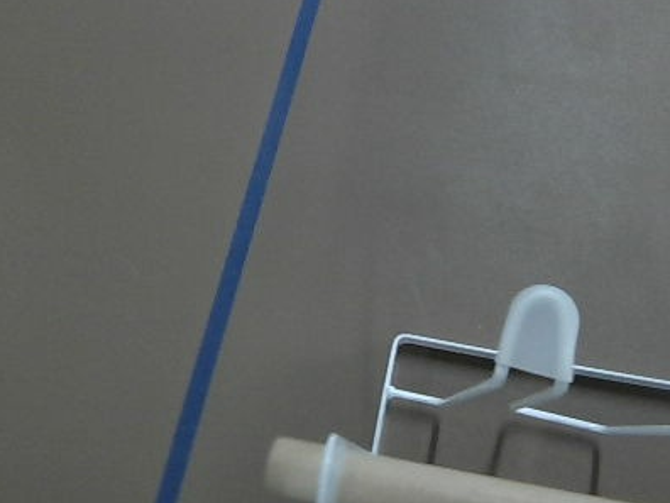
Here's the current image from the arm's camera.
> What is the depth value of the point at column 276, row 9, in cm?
43.6 cm.
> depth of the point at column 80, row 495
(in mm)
372 mm.
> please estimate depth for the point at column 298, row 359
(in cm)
37.7 cm.
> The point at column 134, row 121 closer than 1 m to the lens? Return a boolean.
True
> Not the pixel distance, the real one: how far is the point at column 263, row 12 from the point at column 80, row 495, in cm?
26.3 cm.
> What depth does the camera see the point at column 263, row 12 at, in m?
0.436 m.
